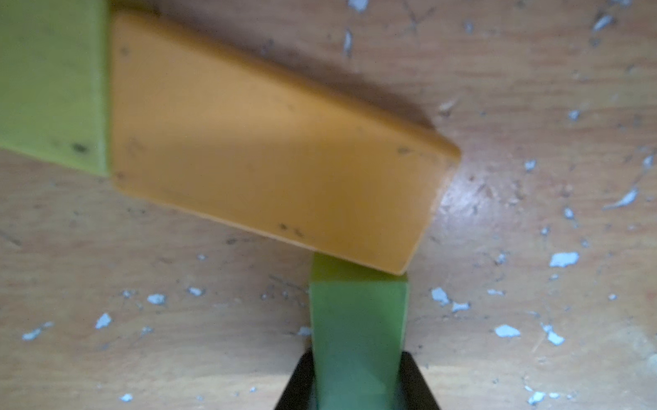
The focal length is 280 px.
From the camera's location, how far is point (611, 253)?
0.245 feet

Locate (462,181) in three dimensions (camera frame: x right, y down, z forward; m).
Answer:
(0.033, -0.005, 0.067)

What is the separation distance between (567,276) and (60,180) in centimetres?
13.5

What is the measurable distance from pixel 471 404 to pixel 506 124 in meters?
0.105

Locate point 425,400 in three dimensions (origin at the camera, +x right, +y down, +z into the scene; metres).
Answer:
(0.025, 0.047, 0.070)

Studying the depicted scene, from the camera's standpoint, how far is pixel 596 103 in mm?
58

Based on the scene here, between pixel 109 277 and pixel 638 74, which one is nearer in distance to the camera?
pixel 638 74

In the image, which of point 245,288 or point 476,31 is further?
point 245,288

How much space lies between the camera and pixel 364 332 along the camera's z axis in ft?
0.236

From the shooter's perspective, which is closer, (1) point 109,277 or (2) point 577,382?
(1) point 109,277

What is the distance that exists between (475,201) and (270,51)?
5.8cm

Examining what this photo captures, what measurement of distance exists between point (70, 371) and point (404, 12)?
140 millimetres

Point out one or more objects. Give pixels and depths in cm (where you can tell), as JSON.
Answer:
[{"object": "green block", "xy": [359, 305], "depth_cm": 6.8}, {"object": "yellow-orange block", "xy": [279, 150]}, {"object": "yellow-green block", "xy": [20, 64]}]

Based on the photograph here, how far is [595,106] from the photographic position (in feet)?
0.191

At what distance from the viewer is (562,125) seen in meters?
0.060

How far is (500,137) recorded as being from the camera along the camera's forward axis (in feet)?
0.203

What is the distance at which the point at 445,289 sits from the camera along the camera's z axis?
0.269 feet

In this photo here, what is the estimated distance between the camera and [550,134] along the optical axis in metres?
0.061
